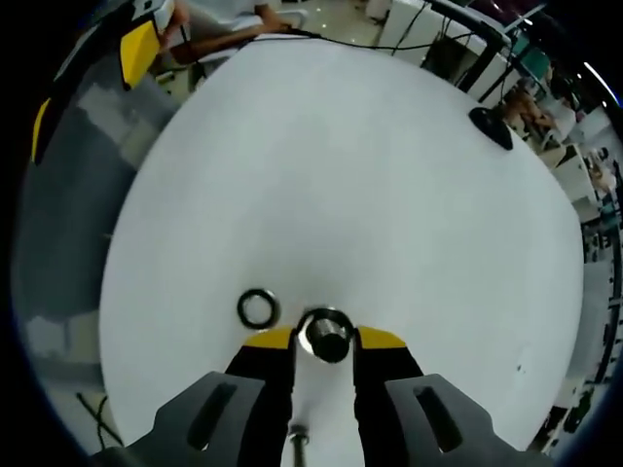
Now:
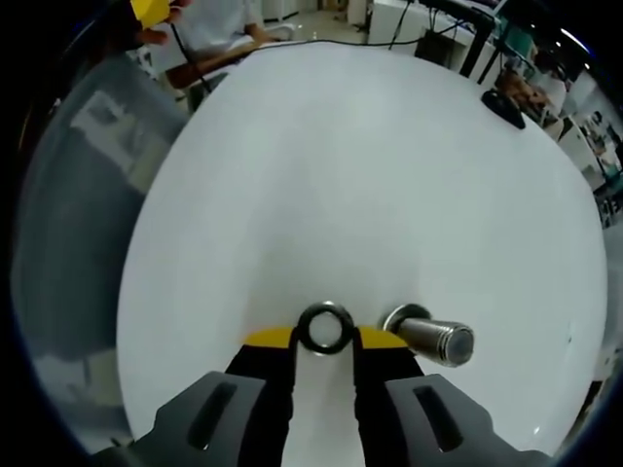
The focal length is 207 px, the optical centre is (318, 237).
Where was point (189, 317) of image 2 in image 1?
[158, 287]
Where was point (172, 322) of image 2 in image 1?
[146, 290]
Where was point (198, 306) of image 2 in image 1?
[165, 279]
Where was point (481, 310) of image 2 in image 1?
[405, 322]
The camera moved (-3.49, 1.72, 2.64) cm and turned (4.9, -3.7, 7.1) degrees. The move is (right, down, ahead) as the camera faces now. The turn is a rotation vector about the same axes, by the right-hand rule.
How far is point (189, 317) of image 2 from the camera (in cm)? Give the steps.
Same point in image 1: (158, 287)
Lens distortion: too large to triangulate
Depth by eye ≈ 12.2 cm
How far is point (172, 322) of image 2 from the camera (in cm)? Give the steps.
Same point in image 1: (146, 290)
Lens distortion: too large to triangulate
Depth by eye ≈ 12.0 cm
